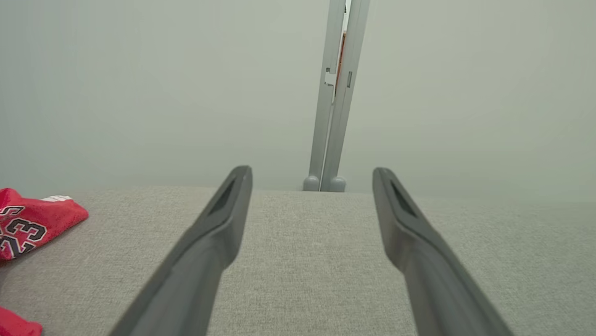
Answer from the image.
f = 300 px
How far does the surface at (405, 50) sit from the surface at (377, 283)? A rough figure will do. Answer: 21 inches.
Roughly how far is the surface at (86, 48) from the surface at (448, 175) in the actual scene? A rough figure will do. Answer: 35 inches.
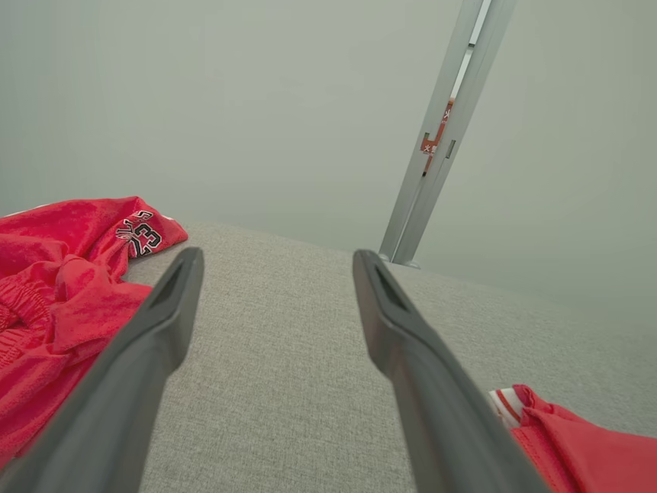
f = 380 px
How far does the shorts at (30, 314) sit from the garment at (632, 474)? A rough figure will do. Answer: 15 inches.
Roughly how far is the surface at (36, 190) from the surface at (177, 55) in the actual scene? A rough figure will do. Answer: 19 inches.
